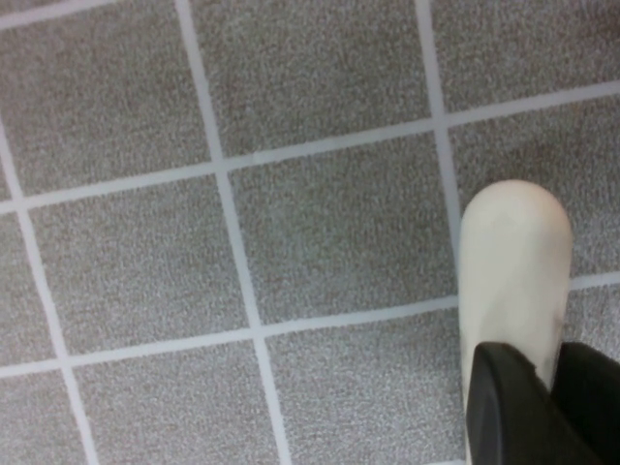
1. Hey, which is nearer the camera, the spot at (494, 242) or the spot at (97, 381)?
spot at (494, 242)
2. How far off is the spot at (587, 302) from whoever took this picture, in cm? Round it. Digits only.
13
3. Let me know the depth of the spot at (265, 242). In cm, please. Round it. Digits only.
14
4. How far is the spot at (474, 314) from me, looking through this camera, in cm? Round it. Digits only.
13
